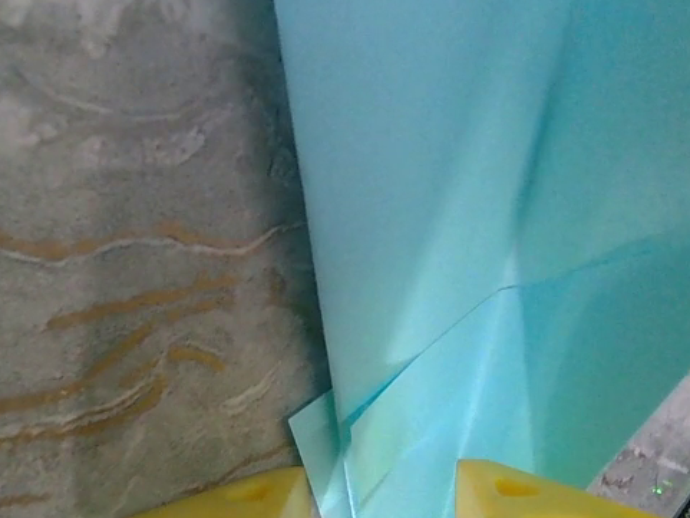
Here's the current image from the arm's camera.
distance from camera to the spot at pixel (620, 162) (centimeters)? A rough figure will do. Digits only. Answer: 10
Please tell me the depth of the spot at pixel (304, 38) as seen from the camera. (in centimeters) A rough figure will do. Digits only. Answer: 7
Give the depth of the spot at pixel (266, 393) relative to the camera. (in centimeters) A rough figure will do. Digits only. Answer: 8
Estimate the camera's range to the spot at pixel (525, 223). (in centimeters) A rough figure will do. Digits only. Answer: 11
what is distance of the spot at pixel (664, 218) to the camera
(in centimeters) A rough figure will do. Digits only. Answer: 10
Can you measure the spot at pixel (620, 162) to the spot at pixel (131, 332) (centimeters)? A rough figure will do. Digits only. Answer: 9
